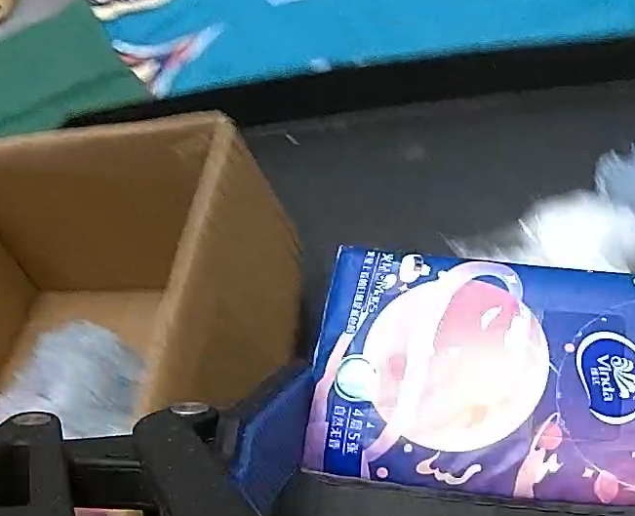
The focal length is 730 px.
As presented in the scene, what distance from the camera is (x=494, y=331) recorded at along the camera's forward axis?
0.401ft

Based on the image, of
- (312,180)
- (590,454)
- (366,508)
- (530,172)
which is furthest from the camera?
(312,180)

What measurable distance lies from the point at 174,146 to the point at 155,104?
14.1 centimetres

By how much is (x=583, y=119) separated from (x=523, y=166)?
4.0cm

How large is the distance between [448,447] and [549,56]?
262 mm

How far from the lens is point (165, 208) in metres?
0.285

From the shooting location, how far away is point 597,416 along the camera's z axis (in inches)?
4.39

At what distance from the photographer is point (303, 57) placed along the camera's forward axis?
446 mm

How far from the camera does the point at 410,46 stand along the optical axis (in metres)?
0.420

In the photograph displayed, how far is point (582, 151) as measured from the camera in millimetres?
312

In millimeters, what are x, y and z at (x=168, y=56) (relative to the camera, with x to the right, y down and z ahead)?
(-110, -139, 496)

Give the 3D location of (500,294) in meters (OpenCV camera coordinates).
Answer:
(0.032, 0.006, 0.125)

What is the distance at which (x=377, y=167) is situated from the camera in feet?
1.138

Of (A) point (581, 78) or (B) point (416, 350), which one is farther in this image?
(A) point (581, 78)

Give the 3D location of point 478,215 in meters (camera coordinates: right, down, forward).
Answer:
(0.069, -0.019, 0.310)

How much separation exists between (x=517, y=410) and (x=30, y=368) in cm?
19.9

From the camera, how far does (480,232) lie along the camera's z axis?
0.303m

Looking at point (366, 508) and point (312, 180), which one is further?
point (312, 180)

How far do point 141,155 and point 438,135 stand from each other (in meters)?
0.150

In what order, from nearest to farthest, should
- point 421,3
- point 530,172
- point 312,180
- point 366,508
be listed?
1. point 366,508
2. point 530,172
3. point 312,180
4. point 421,3

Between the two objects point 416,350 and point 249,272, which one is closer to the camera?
point 416,350

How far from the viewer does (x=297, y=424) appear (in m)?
0.120
